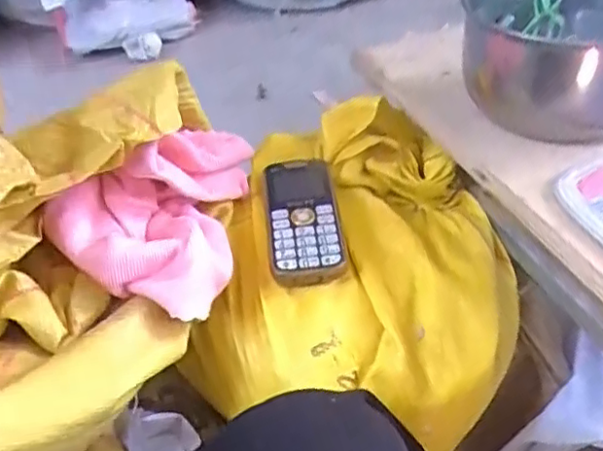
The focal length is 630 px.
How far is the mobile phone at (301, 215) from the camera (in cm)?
51.7
